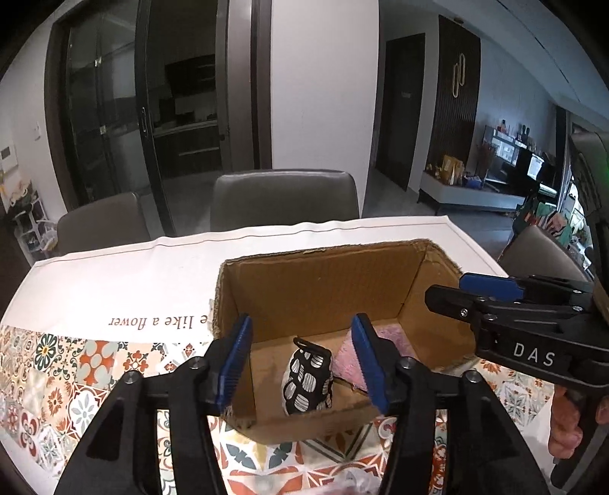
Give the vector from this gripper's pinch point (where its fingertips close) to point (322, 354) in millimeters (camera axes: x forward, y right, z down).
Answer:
(65, 19, 49)

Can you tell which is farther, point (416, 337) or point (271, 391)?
point (416, 337)

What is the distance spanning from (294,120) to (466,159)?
2330 mm

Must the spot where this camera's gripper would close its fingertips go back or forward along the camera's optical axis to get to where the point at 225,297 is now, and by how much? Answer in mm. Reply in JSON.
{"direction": "forward", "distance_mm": 64}

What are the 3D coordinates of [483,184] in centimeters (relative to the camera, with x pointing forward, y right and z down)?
(200.6, 211.2, -86.5)

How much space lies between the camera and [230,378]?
77mm

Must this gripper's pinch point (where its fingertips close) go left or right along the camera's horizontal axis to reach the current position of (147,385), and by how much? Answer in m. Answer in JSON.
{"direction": "left", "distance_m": 0.057}

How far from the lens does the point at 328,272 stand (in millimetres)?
240

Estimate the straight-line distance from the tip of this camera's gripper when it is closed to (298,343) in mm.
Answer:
72

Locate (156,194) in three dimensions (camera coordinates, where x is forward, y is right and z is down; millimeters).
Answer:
(1271, -947, -421)

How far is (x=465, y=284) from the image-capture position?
6.17 inches

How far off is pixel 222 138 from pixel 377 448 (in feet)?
5.267

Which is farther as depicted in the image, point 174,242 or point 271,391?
point 174,242

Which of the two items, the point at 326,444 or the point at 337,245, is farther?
the point at 337,245

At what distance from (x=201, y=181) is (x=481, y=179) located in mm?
3469

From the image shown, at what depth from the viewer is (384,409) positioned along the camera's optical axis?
5.9 cm

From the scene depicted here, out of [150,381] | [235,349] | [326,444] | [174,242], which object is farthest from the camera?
[174,242]

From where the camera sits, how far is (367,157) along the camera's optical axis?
129.1cm

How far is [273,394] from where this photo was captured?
24.6cm

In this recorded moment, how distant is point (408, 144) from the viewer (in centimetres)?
241.9

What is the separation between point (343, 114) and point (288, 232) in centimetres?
96.9

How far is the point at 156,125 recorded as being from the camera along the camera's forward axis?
2555 millimetres

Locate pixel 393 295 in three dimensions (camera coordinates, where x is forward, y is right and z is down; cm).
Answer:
(29.1, 12.2, 4.8)

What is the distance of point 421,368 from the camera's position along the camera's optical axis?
69mm

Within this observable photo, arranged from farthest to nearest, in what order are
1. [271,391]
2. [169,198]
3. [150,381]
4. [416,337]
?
1. [169,198]
2. [416,337]
3. [271,391]
4. [150,381]

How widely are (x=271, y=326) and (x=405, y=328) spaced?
0.190 meters

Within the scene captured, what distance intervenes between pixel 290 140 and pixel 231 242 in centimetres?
90.9
